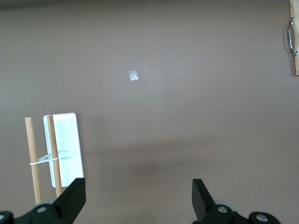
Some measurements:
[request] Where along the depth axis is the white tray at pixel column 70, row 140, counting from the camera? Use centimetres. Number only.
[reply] 58.2
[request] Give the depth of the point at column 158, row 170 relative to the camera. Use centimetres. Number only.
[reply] 58.7
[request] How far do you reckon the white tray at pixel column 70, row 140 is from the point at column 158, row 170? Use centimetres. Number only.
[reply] 30.1
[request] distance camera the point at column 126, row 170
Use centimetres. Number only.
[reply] 58.9
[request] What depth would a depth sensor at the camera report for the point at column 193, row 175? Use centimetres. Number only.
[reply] 58.6
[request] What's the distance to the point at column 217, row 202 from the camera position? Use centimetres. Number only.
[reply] 58.8
